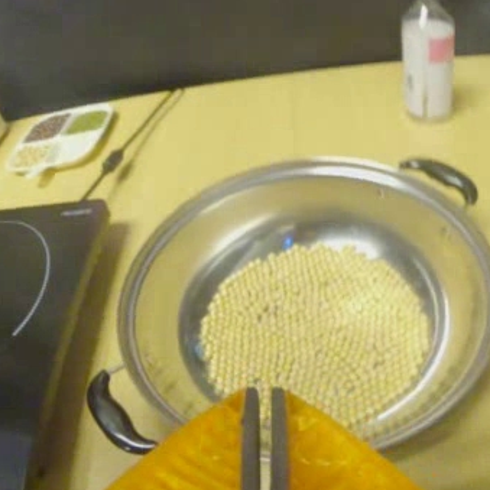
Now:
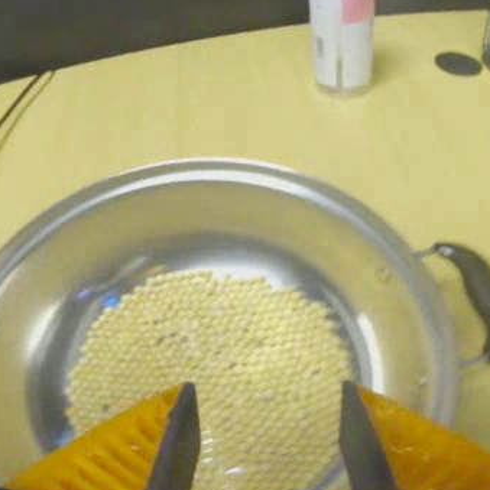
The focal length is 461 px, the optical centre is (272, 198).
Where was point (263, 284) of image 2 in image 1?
[367, 259]
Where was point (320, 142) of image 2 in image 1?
[410, 158]
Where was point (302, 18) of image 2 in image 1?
[395, 57]
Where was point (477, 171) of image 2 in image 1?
out of view
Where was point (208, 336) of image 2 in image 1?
[323, 298]
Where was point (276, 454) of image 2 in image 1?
[365, 381]
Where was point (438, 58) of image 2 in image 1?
out of view
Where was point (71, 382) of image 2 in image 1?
[207, 326]
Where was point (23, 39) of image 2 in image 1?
[158, 60]
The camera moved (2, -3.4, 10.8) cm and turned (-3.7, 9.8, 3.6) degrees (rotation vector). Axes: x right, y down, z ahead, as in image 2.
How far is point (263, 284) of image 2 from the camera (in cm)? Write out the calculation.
Match in image 1: (367, 259)
Lens distortion: too large to triangulate
Depth ≈ 30.4 cm
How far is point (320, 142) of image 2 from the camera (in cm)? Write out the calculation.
Match in image 1: (410, 158)
Lens distortion: too large to triangulate
Depth ≈ 40.7 cm
